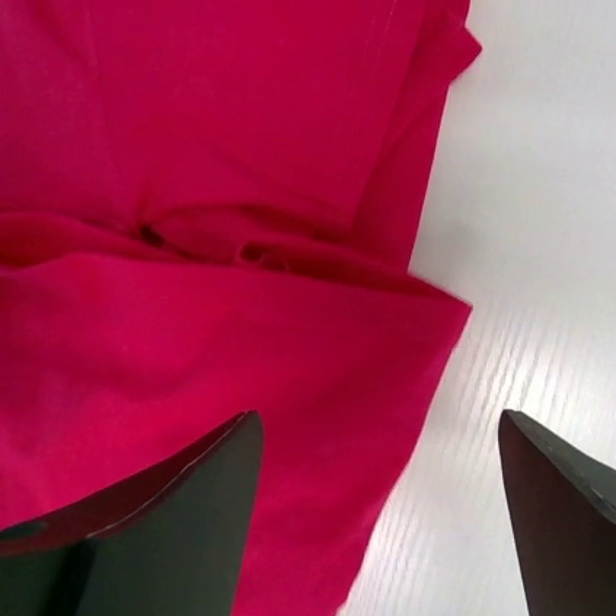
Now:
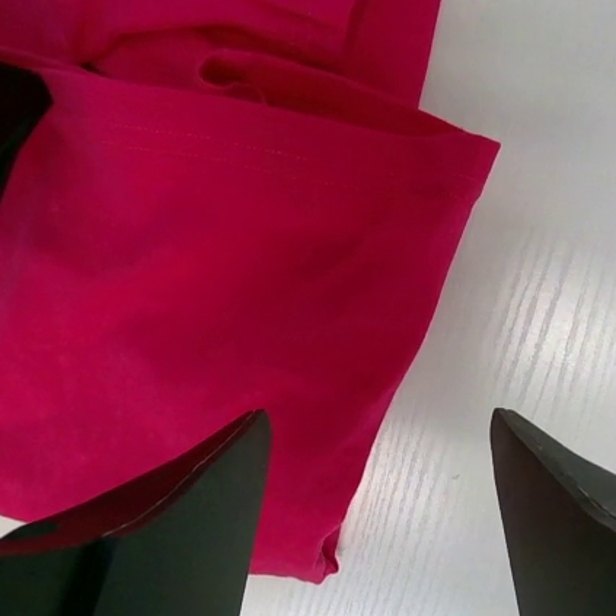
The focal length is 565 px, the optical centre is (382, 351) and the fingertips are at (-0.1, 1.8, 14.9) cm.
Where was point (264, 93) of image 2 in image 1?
[288, 262]
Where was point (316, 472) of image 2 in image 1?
[323, 565]
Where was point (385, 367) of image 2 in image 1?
[381, 473]
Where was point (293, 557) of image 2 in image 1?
out of view
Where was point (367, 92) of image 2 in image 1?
[369, 261]
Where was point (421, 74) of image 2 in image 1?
[410, 247]
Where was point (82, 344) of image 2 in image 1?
[125, 450]
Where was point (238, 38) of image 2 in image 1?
[271, 214]
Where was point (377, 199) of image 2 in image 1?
[377, 340]
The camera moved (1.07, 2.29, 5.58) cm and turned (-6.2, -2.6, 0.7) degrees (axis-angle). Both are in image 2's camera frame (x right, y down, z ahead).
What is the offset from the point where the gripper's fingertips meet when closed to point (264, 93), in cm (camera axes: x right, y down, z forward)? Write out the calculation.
In image 1: (288, 262)
Lens distortion: small
With the camera's turn undone = (288, 262) rotated by (6.2, 2.6, -0.7) degrees = (311, 200)
Shift in y = 200 - 93 = 107 px
Pixels from centre = 200 - 351 = -151 px
Depth = (focal length * move down - pixels from centre * move ahead) / shift = (565 * 2.29 - (-151) * 5.58) / 107 = (1293.85 - (-842.58)) / 107 = 2136.43 / 107 = 20.0 cm
Right of the camera = (x - centre x) * depth / focal length = (264 - 382) * 20.0 / 565 = -4.2 cm
Down from the camera = (y - centre y) * depth / focal length = (93 - 351) * 20.0 / 565 = -9.1 cm
Offset = (right, down, depth) - fingertips = (-4.2, -9.1, 20.0) - (-0.1, 1.8, 14.9) = (-4.1, -10.9, 5.1) cm
Between the fingers? no
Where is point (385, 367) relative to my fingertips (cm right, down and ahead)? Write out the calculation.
In image 1: (381, 473)
Lens distortion: small
With the camera's turn undone = (381, 473) rotated by (6.2, 2.6, -0.7) degrees = (408, 410)
Shift in y = 410 - 367 = 43 px
Pixels from centre = 410 - 351 = 59 px
Depth = (focal length * move down - pixels from centre * move ahead) / shift = (565 * 2.29 - 59 * 5.58) / 43 = (1293.85 - 329.22) / 43 = 964.63 / 43 = 22.4 cm
Right of the camera = (x - centre x) * depth / focal length = (385 - 382) * 22.4 / 565 = 0.1 cm
Down from the camera = (y - centre y) * depth / focal length = (367 - 351) * 22.4 / 565 = 0.6 cm
Offset = (right, down, depth) - fingertips = (0.1, 0.6, 22.4) - (-0.1, 1.8, 14.9) = (0.2, -1.2, 7.5) cm
Between the fingers? no
